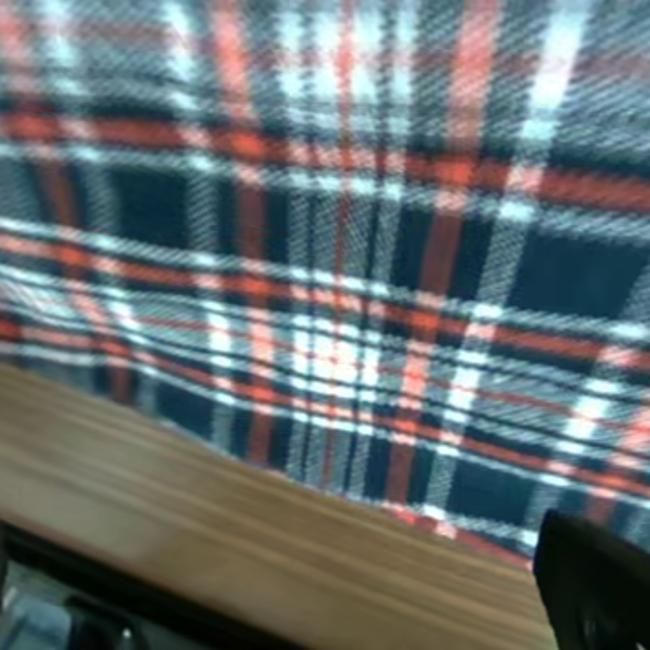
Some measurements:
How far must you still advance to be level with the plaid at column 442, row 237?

About 0.032 m

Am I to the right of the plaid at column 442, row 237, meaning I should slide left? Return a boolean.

False

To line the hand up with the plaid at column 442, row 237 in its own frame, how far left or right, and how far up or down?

0.029 m to the right; 0.040 m up

